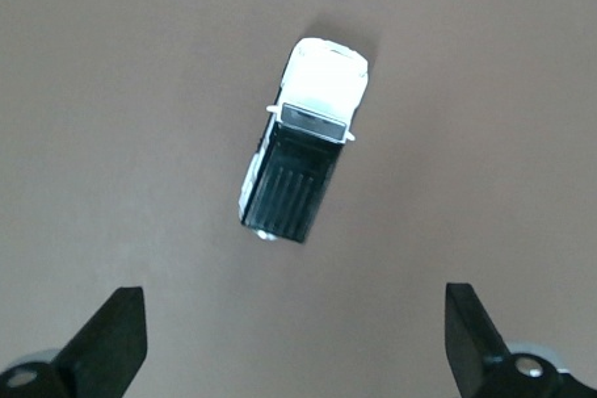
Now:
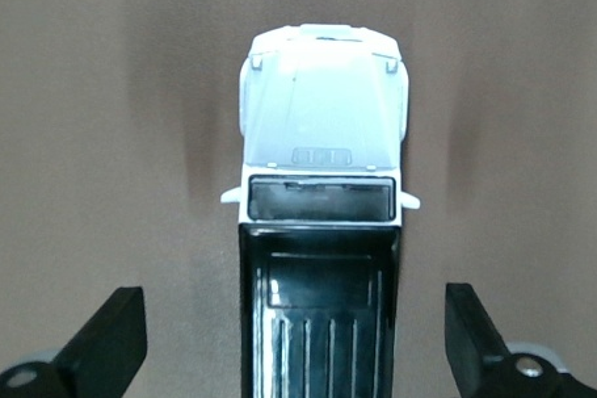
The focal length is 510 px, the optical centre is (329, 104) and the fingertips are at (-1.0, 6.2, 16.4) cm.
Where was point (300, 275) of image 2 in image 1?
[295, 151]
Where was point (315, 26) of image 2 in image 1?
[332, 43]
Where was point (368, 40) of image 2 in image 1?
[355, 58]
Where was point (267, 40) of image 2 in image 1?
[307, 42]
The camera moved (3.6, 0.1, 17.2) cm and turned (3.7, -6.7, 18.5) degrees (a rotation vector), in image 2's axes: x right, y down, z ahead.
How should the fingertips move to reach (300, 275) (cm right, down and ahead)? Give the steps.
Match in image 1: (295, 151)
Lens distortion: small
Without the rotation = (295, 151) rotated by (-3.7, 6.7, -18.5) degrees = (376, 183)
Shift in y = 183 - 275 = -92 px
Pixels from centre = 183 - 104 = 79 px
Depth = (focal length · move down - pixels from centre · move ahead) / shift = (510 · 0.1 - 79 · 17.2) / (-92) = (51 - 1358.8) / (-92) = -1307.8 / (-92) = 14.2 cm
Right of the camera = (x - centre x) · depth / focal length = (300 - 329) · 14.2 / 510 = -0.8 cm
Down from the camera = (y - centre y) · depth / focal length = (275 - 104) · 14.2 / 510 = 4.8 cm
From the fingertips = (right, down, depth) - fingertips = (-0.8, 4.8, 14.2) - (-1.0, 6.2, 16.4) = (0.2, -1.4, -2.2) cm
Would the fingertips close on that exact spot? maybe
